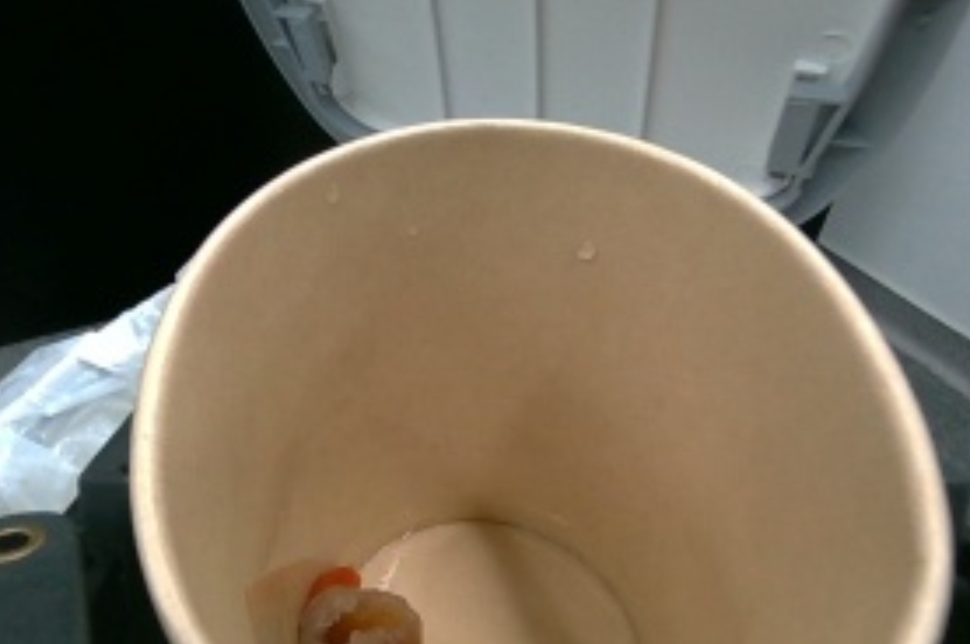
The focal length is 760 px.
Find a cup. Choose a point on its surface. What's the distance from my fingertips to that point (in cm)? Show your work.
Where the fingertips would meet: pixel (474, 401), depth ≈ 11.2 cm
Cup: pixel (551, 362), depth ≈ 13.5 cm
Forward = object depth − fingertip depth = 13.5 − 11.2 = 2.3 cm
Right of the fingertips ≈ 1.6 cm
Down from the fingertips ≈ -0.5 cm
Straight-line distance = √(forward² + right² + down²) = √(2.3² + 1.6² + (-0.5)²) = 2.8 cm
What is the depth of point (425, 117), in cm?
25.4
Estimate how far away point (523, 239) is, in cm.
11.6
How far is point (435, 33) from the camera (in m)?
0.226
